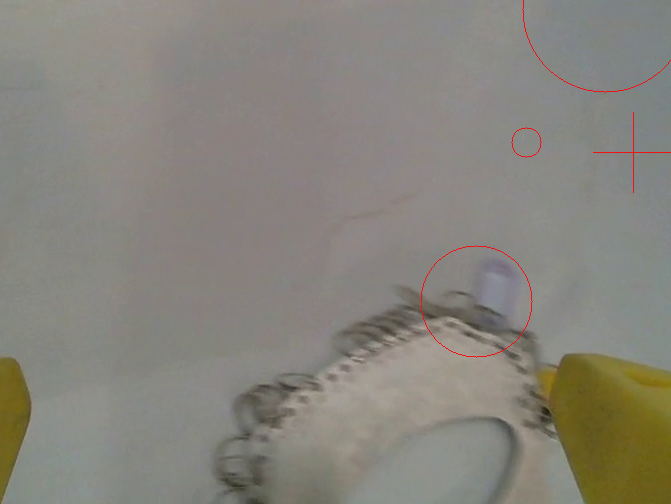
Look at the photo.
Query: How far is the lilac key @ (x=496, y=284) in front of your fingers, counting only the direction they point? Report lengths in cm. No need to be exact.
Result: 20
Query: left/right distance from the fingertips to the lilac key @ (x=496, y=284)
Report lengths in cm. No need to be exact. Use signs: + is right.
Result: 13
